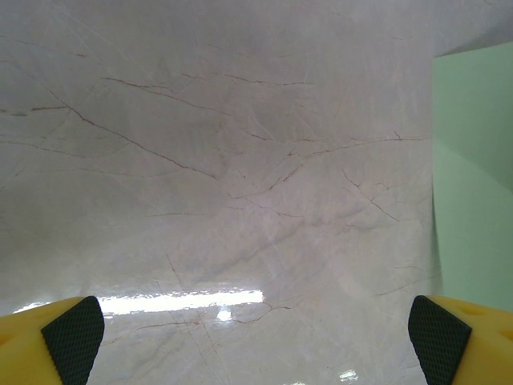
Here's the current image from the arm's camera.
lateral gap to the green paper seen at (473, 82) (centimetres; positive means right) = +14.2
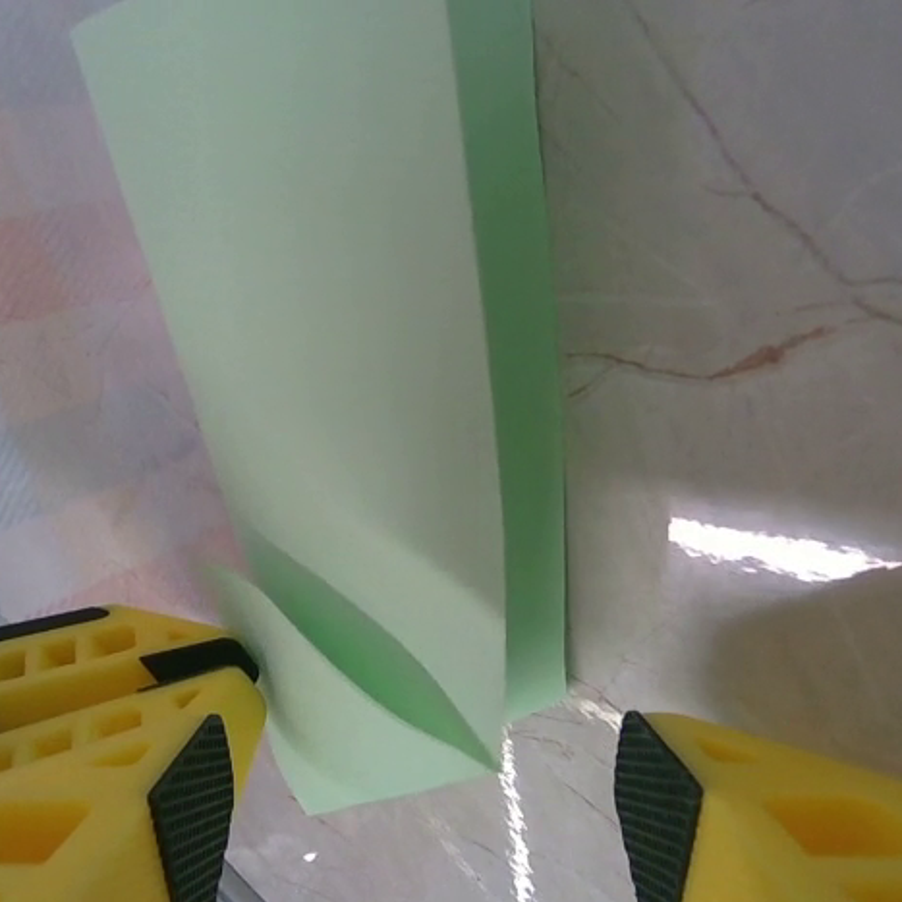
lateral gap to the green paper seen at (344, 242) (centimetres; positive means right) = -1.1
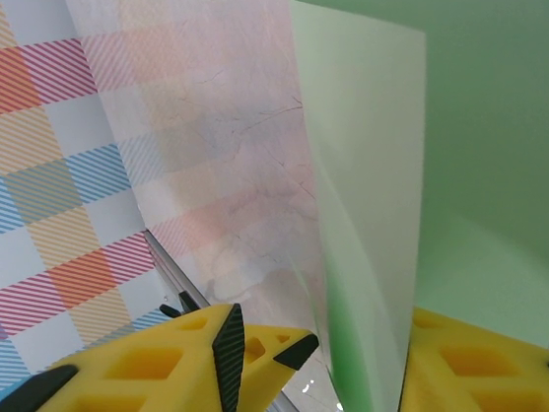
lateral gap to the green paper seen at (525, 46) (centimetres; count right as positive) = +4.3
